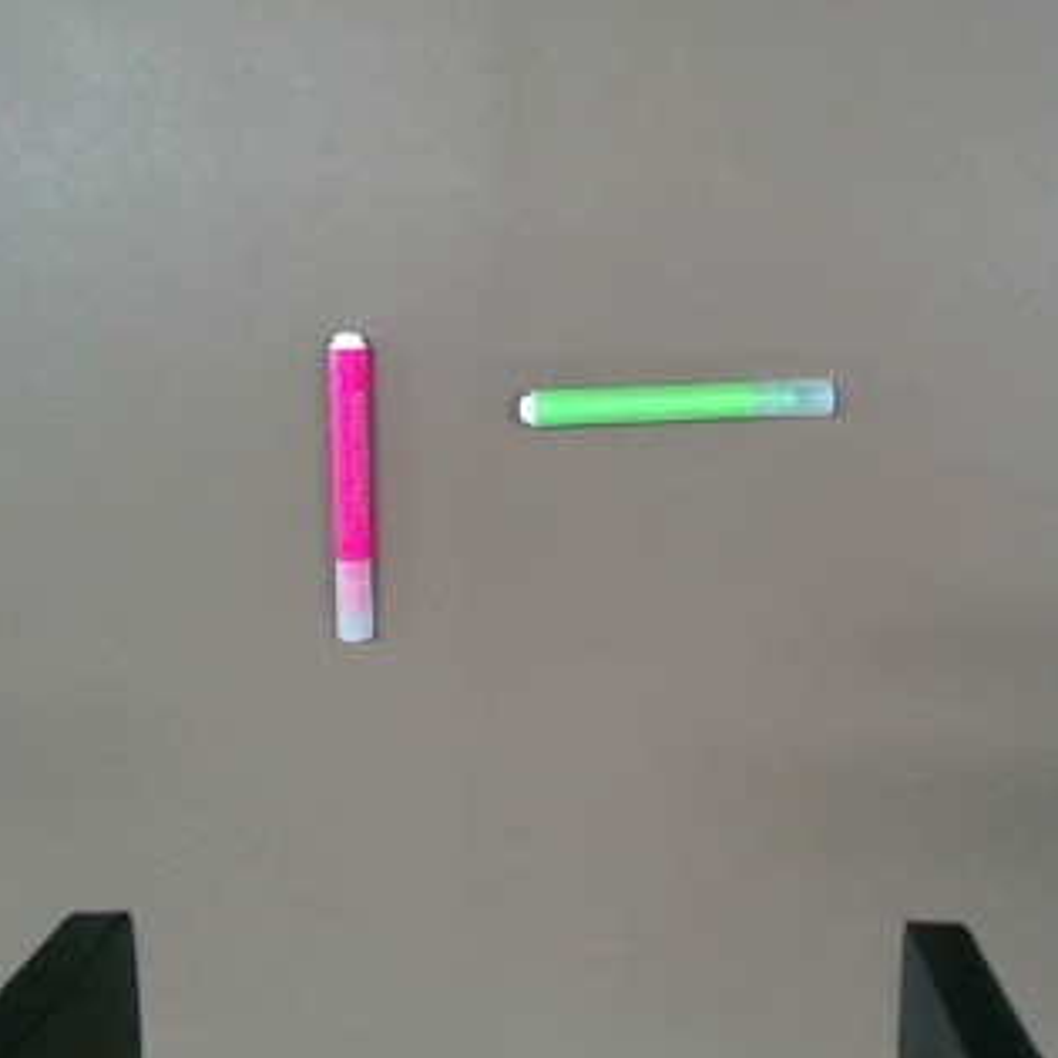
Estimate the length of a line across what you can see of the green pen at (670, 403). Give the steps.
True size ~ 13.5 cm
Edges: (518, 408), (834, 399)
Size in pixels = sqrt((834 - 518)**2 + (408 - 399)**2) = 316 px
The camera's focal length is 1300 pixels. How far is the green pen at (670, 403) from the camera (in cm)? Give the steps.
Depth = focal length * true size / size in pixels = 1300 * 13.5 / 316 = 55.5 cm
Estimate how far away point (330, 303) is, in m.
0.554
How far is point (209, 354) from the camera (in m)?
0.558
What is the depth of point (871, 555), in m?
0.569
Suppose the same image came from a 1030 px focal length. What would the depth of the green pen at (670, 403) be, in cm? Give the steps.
Depth = focal length * true size / size in pixels = 1030 * 13.5 / 316 = 44.0 cm
